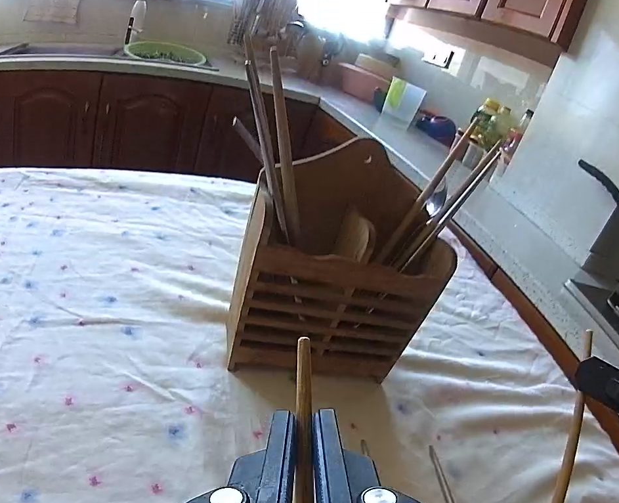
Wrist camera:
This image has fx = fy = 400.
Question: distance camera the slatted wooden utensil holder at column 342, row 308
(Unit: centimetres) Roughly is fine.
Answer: ~29 centimetres

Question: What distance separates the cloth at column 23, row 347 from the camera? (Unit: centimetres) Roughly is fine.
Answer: ~24 centimetres

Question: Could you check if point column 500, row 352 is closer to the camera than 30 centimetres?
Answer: No

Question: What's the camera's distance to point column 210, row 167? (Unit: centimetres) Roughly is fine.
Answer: ~134 centimetres

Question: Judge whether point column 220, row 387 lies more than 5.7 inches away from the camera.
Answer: Yes

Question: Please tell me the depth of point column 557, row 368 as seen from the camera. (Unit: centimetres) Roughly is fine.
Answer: ~47 centimetres

